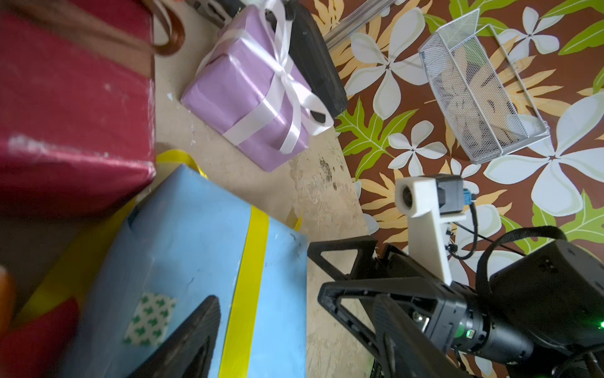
the tied white bow approach depth from the gripper tips (millimeters) = 212
the tied white bow left/right from fingers (millimeters; use signs: + is right) = -19
